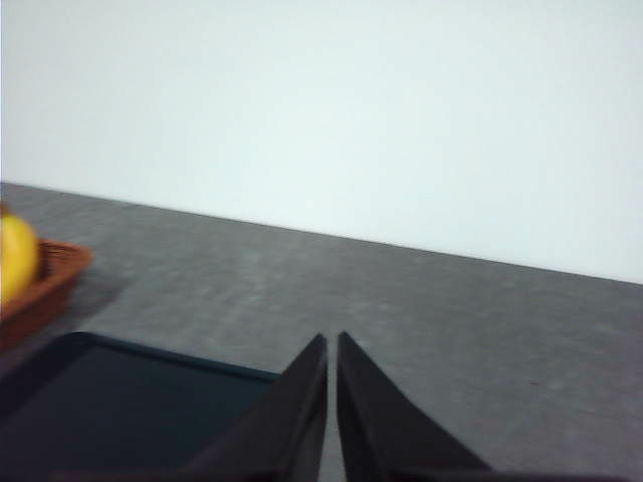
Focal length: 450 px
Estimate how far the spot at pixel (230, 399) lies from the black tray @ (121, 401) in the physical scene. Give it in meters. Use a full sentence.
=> distance from the black tray @ (121, 401) to the spot at pixel (230, 399) is roughly 0.096 m
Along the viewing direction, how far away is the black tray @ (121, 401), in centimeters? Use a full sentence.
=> From where the picture was taken, the black tray @ (121, 401) is about 40.8 cm away.
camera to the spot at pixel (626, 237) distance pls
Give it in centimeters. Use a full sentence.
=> Seen from the camera, the spot at pixel (626, 237) lies at a depth of 66.7 cm.
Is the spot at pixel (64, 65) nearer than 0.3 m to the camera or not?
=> no
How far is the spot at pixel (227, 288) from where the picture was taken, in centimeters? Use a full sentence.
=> The z-distance from the camera to the spot at pixel (227, 288) is 59.9 cm.
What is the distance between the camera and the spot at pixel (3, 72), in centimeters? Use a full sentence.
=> The z-distance from the camera to the spot at pixel (3, 72) is 78.8 cm.
